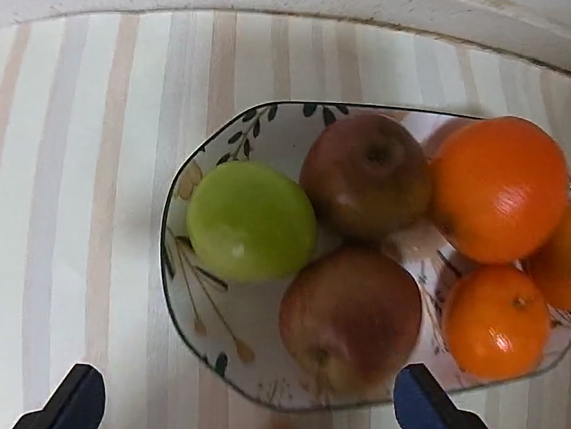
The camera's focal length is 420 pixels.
Which side of the green apple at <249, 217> is the midpoint between the large orange at <498, 173> and the green apple, left or right?
right
Starting from the centre of the picture, which direction leads away from the large orange at <498, 173>, right or left?
left
